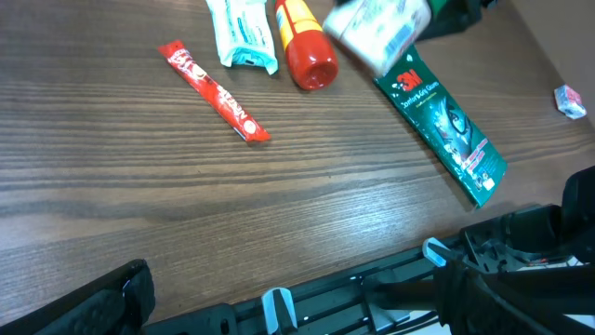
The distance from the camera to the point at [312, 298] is 29 cm.
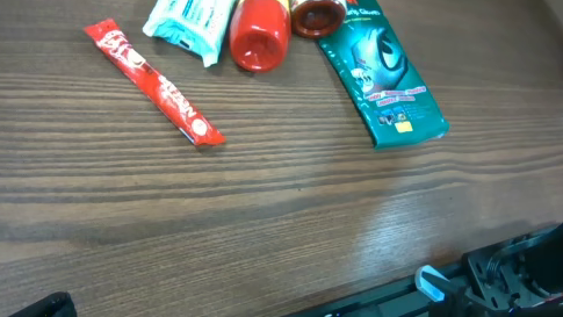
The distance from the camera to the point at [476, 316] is 8 cm.
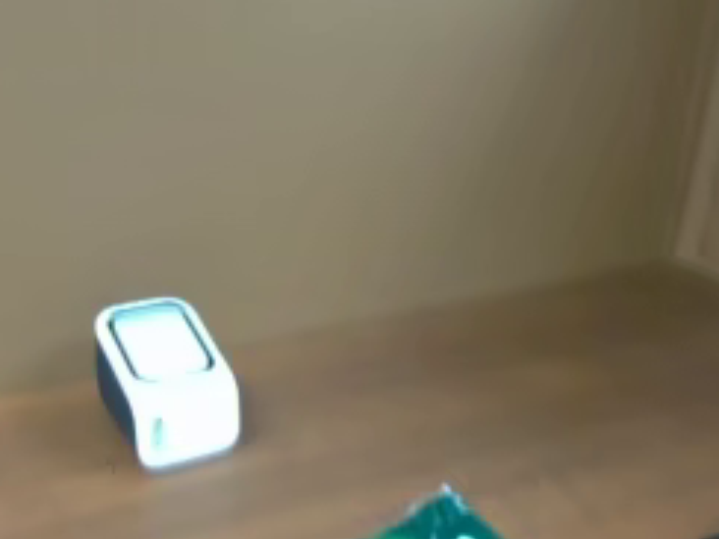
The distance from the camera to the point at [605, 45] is 103 cm.
